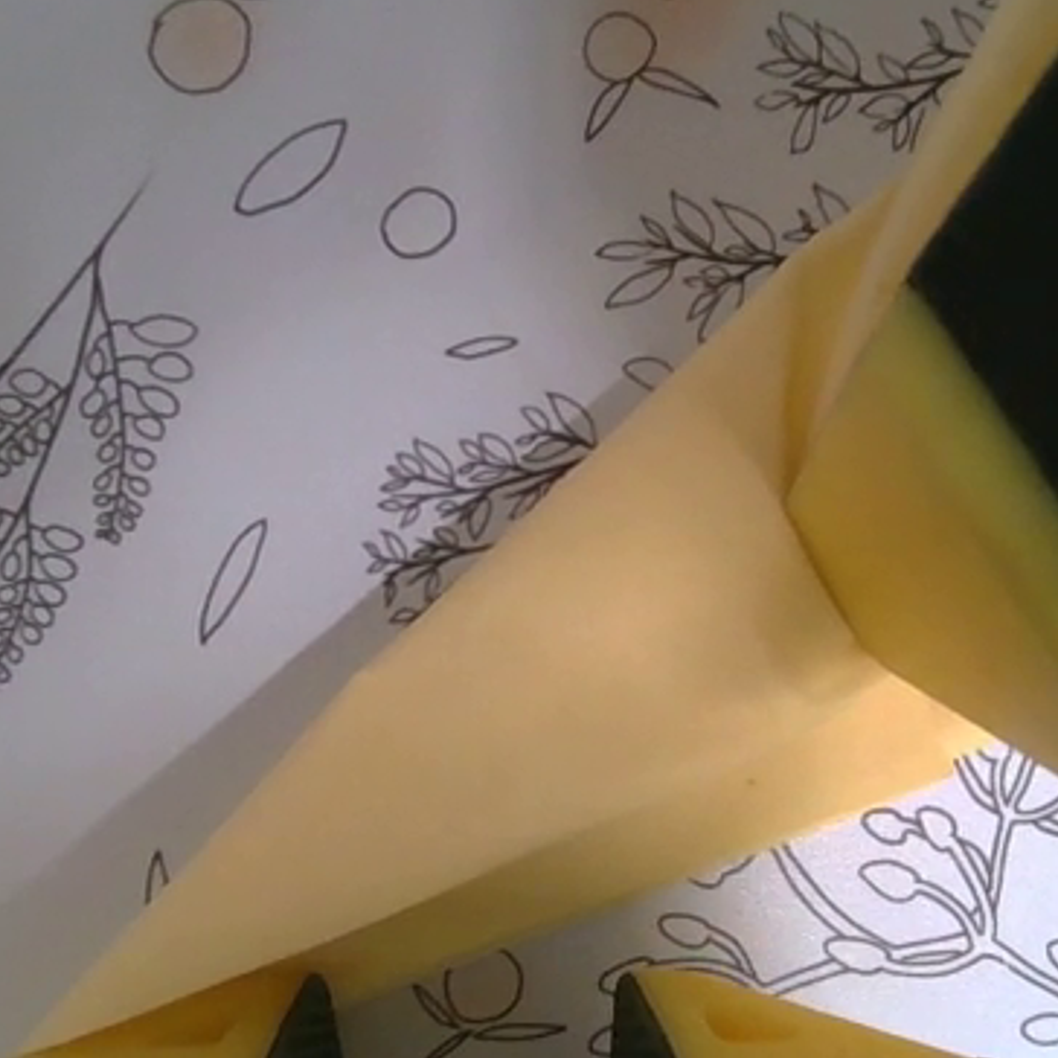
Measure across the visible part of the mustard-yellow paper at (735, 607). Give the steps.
Real size: about 4.1 cm
Edge pixels: (583, 467), (925, 782)
Size in pixels = sqrt((925 - 583)^2 + (782 - 467)^2) = 465 px
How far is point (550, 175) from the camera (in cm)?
9.5
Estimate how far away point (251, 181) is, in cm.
9.2
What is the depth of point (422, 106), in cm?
9.4
